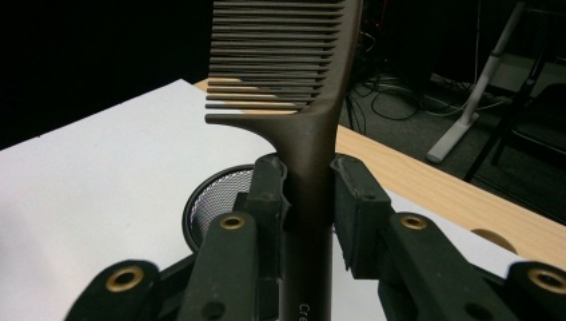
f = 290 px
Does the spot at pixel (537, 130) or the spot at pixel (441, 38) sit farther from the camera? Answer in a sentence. Comparing the spot at pixel (537, 130) with the spot at pixel (441, 38), the object at greater depth is the spot at pixel (441, 38).
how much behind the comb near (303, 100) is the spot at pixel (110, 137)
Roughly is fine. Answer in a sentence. Relative to the comb near (303, 100), the spot at pixel (110, 137) is further back by 0.33 m.
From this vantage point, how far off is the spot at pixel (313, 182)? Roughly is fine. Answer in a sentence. The range from the camera to the spot at pixel (313, 182) is 0.10 m.
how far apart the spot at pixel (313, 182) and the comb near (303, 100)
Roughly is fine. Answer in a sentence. Measured point to point, the spot at pixel (313, 182) and the comb near (303, 100) are 0.03 m apart.
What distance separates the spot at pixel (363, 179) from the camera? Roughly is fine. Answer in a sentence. The image puts the spot at pixel (363, 179) at a depth of 0.08 m.
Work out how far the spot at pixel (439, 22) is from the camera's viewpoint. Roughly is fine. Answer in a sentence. Seen from the camera, the spot at pixel (439, 22) lies at a depth of 1.34 m.
